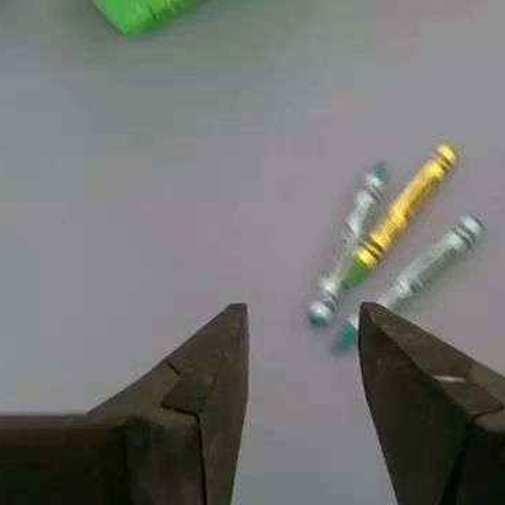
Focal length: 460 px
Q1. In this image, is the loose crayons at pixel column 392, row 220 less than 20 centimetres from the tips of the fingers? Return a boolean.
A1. True

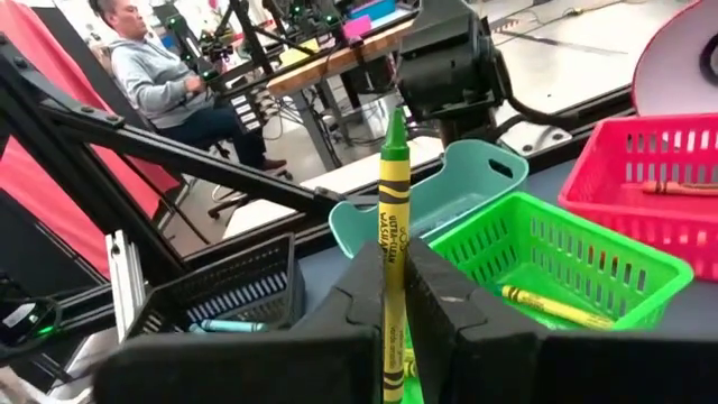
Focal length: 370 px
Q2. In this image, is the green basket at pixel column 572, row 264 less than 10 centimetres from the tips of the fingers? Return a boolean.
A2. False

